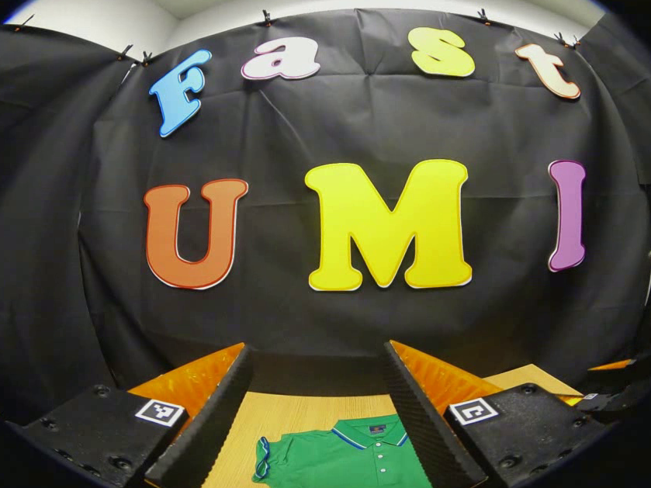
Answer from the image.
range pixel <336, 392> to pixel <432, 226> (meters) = 0.453
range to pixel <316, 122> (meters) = 0.451
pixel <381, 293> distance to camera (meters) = 0.447
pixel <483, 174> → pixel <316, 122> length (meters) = 0.366
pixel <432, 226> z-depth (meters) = 0.430
